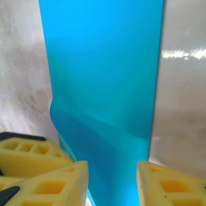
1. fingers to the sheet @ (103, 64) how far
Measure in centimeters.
Around 6.0 centimeters
